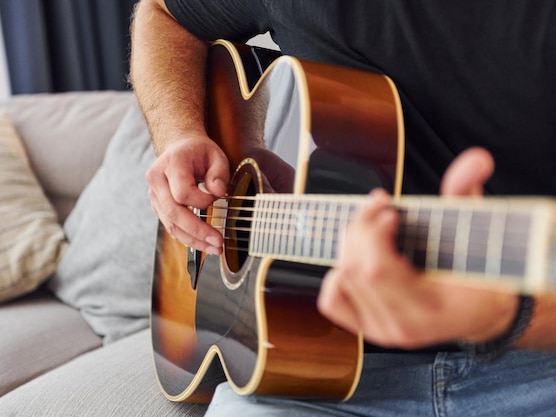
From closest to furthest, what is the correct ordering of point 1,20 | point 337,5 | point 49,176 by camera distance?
point 337,5 → point 49,176 → point 1,20

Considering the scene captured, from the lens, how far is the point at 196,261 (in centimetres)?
99

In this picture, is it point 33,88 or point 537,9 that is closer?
point 537,9

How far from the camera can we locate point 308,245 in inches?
24.2

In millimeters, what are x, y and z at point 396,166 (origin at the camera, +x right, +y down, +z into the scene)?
(130, -46, 692)

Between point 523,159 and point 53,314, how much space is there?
112 cm

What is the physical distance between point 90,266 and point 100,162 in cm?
36

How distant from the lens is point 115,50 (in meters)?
2.38

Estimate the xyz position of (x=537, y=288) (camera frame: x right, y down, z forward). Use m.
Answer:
(0.17, 0.05, 0.42)

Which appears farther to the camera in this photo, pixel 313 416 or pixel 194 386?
pixel 194 386

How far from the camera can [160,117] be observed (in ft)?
3.60

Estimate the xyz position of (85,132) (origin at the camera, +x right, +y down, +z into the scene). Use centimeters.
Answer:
(-54, -21, 177)

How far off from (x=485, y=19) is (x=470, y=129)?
0.14 m

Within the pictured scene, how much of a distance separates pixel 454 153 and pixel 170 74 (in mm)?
543

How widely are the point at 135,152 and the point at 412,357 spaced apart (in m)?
0.92

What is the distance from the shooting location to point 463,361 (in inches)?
31.6

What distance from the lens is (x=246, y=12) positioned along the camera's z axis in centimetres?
105

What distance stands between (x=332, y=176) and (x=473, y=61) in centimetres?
26

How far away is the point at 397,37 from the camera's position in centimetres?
83

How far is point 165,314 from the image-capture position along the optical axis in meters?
1.10

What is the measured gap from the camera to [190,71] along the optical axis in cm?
111

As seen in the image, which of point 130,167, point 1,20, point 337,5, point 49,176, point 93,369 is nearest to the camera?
point 337,5

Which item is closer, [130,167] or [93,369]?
[93,369]
